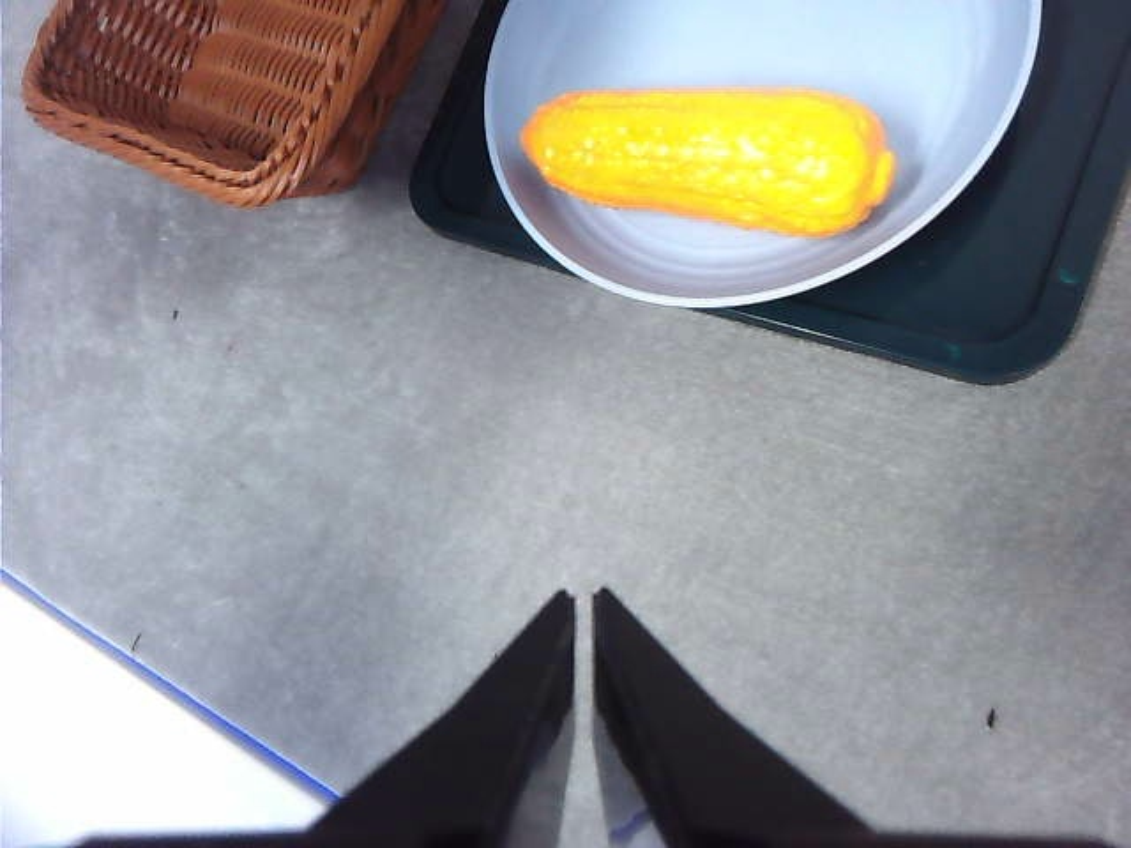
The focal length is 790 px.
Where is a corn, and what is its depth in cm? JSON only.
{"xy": [783, 159], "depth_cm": 25.8}
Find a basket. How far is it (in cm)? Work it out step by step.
Pixel: (250, 101)
Edges: (25, 103), (391, 103)
Span in the image = 391 − 25 = 366 px
True span ≈ 17.8 cm
Distance from the camera = focal length × true span / span in the image = 790 × 17.8 / 366 = 38.4 cm
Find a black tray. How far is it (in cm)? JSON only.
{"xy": [976, 301], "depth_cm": 27.0}
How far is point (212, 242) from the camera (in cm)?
40.4
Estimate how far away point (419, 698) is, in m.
0.31
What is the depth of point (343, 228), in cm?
37.7
